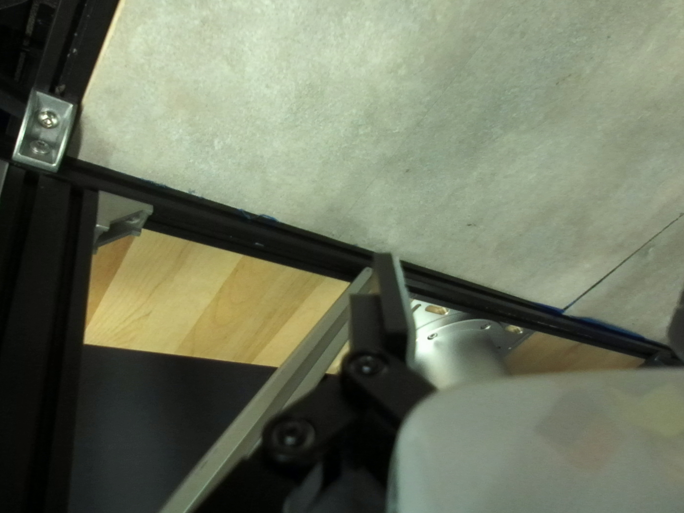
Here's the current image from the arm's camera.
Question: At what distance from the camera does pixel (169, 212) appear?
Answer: 27.5 centimetres

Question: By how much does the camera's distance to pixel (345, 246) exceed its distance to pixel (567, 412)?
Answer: 28.1 centimetres

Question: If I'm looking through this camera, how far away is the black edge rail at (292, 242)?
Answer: 32.0 centimetres

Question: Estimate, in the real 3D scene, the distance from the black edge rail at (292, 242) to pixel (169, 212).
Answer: 7.9 centimetres

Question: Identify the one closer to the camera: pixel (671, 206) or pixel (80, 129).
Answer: pixel (80, 129)

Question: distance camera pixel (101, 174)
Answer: 25.6 centimetres

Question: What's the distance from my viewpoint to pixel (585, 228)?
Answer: 43.6 centimetres

